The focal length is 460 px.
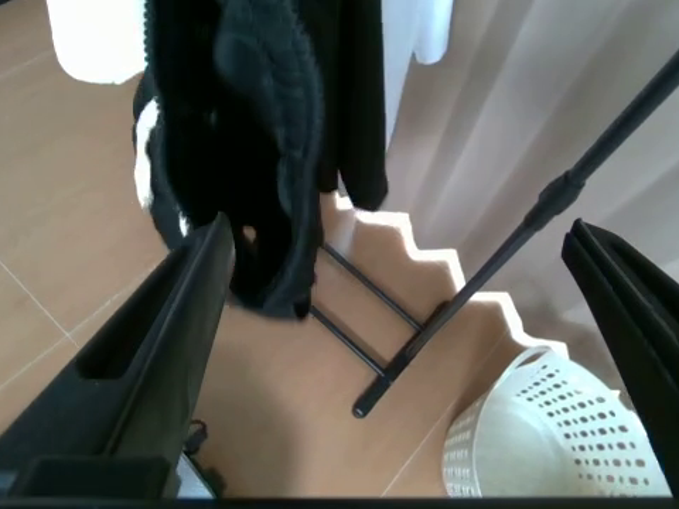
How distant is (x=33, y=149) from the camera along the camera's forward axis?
1.365 m

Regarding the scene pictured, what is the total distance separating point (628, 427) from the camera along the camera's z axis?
929mm

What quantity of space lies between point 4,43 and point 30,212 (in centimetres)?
64.1

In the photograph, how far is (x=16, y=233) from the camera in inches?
49.22

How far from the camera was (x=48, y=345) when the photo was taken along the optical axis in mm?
1142

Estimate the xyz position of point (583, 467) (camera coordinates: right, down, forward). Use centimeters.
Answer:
(59.6, 52.0, 108.2)

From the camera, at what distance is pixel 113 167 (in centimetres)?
137.2

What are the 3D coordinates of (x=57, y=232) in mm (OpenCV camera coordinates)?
(-745, -58, 1267)

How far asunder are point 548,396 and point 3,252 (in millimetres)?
1413

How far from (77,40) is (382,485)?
3.447 feet

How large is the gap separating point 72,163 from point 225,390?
2.609 feet

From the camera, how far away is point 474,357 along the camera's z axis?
1262mm

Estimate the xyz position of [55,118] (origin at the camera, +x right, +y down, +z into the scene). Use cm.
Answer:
(-83.9, -40.6, 141.9)

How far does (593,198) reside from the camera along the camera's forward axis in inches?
32.66

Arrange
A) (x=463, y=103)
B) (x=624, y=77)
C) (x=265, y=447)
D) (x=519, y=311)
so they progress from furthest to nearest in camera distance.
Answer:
(x=519, y=311)
(x=265, y=447)
(x=463, y=103)
(x=624, y=77)

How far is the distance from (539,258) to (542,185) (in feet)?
0.960

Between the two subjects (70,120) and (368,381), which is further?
(70,120)

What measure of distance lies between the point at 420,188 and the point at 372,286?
0.988 feet

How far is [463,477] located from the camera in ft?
3.032

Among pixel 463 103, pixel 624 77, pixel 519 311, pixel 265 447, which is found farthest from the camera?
pixel 519 311

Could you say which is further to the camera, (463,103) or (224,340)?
(224,340)

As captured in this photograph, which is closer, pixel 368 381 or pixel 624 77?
pixel 624 77

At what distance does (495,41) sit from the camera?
0.731 meters
